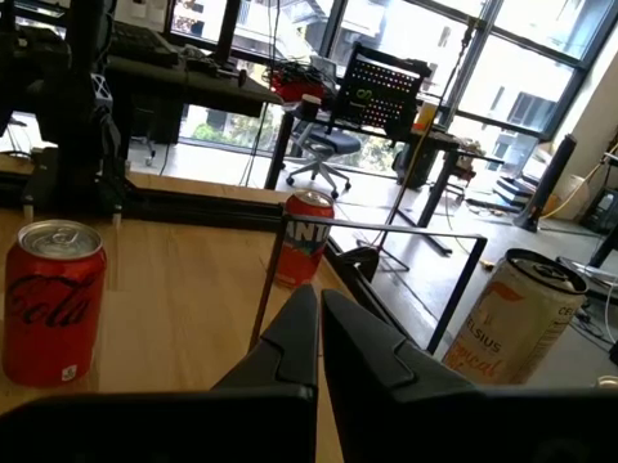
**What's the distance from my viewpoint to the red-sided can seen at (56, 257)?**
0.281 metres.

